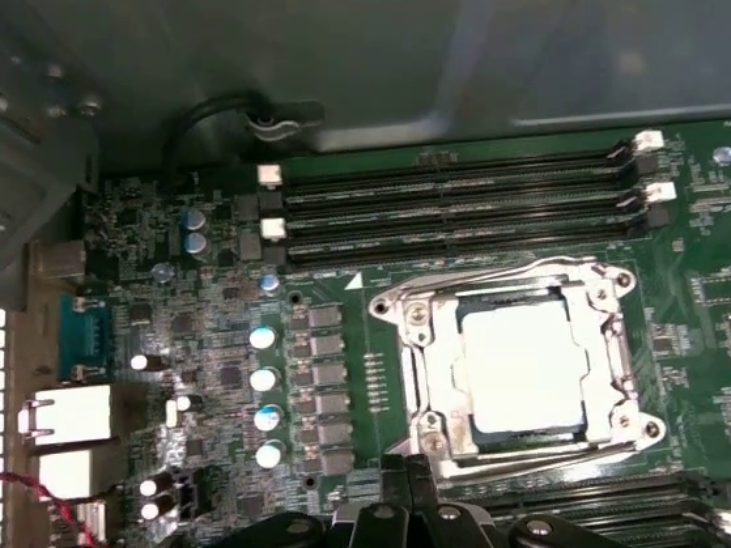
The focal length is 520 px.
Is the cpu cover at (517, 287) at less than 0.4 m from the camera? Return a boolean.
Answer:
True
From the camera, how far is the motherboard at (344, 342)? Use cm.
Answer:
19.4 cm
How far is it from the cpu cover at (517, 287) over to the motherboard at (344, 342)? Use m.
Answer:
0.068 m
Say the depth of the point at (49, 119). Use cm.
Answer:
14.1 cm
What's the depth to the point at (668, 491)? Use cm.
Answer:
18.2 cm
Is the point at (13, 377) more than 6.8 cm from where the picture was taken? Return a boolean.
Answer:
True
